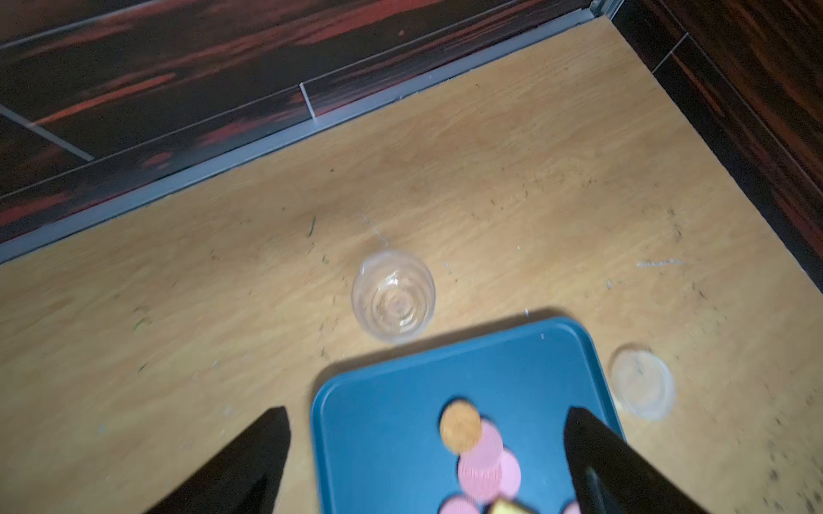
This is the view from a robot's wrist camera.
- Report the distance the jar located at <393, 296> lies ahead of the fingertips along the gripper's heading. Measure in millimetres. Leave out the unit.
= 211
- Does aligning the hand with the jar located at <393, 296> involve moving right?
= No
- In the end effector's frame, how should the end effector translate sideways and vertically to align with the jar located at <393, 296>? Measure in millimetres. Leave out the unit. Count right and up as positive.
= (-31, -93)
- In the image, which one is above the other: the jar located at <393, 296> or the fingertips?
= The jar located at <393, 296>
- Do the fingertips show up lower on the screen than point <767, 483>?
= No
